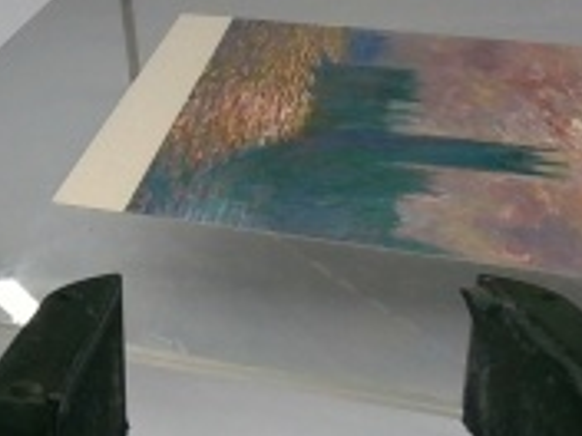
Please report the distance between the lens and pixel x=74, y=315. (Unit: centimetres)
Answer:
I'd say 8.4 cm.
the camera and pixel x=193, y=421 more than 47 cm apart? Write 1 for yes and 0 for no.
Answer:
0
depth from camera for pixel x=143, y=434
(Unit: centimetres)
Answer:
Looks like 20.2 cm.
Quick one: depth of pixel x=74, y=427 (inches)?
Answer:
Pixel x=74, y=427 sits about 2.8 in away.
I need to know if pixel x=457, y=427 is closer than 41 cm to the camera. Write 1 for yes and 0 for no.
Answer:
1
